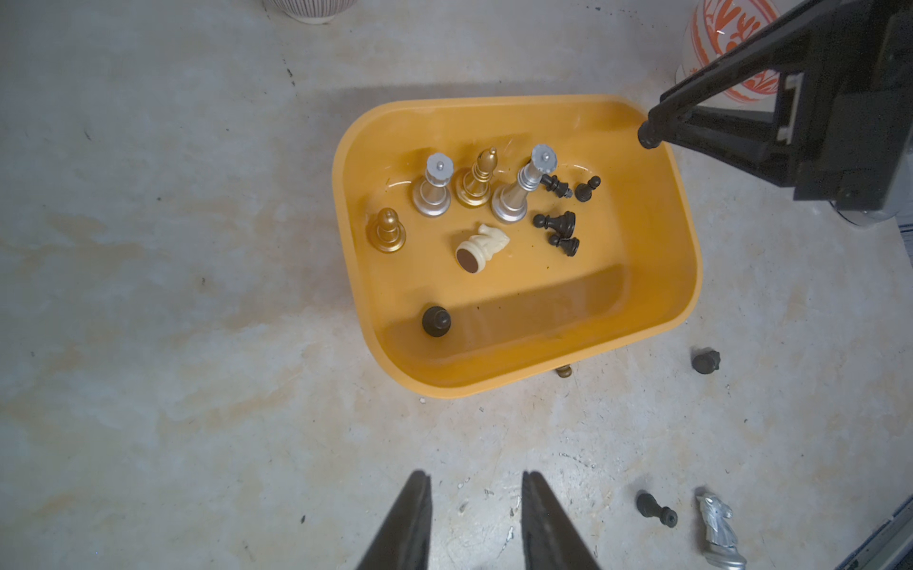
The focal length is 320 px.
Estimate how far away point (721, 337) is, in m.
0.316
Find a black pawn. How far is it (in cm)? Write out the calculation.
Position in the image: (562, 224)
Opposite edges: (533, 224), (575, 224)
Size in the image = 575 - 533 = 42 px
Actual size ≈ 3.3 cm
Depth = focal length * actual size / size in the image = 320 * 3.3 / 42 = 25.1 cm
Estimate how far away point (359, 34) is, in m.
0.253
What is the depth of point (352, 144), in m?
0.174
